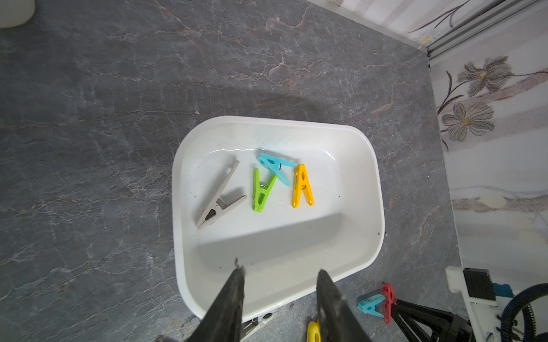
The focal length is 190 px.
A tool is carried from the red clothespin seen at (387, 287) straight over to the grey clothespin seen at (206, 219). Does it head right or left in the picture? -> left
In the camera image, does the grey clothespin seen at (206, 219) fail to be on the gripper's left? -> no
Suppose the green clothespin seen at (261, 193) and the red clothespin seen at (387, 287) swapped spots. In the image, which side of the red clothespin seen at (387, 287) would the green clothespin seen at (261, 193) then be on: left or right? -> right
